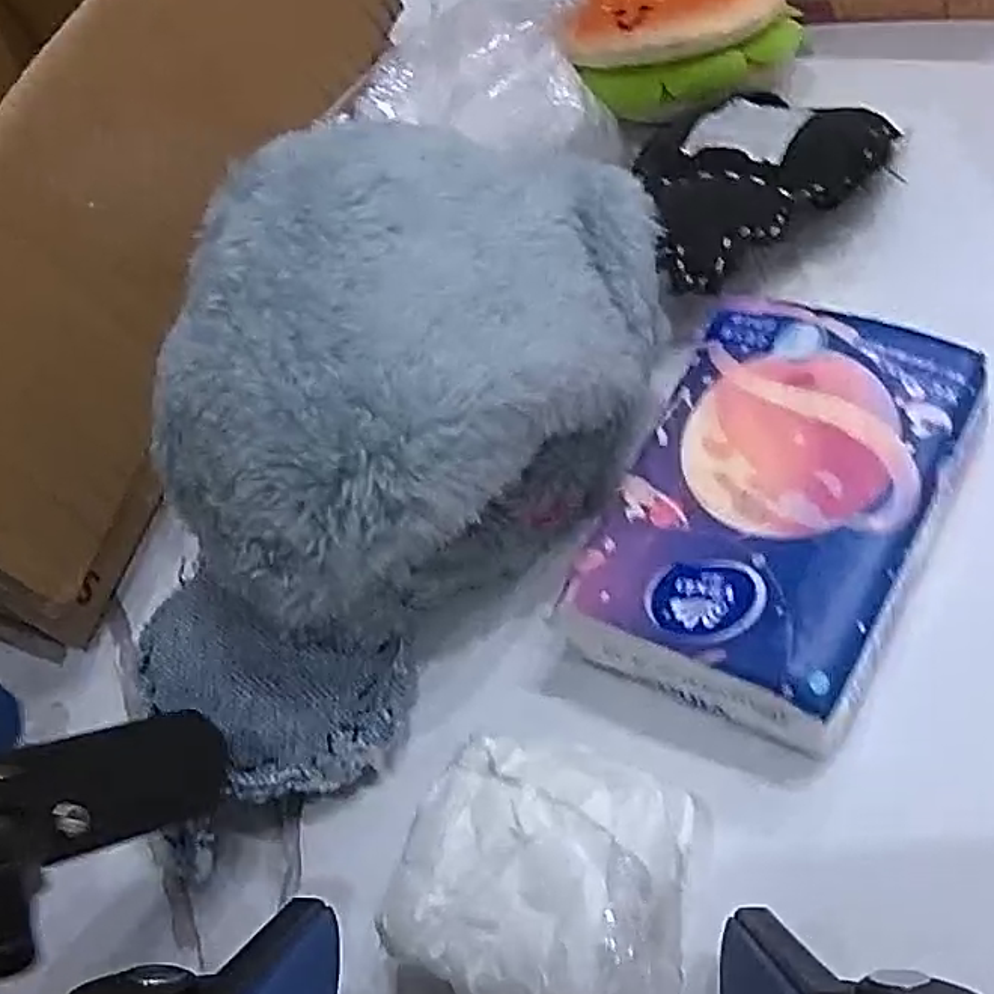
To get the grey plush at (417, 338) onto the burger toy, is the required image direction down or up? Answer: Up.
In this image, would the grey plush be right or left of the burger toy? Answer: Left.
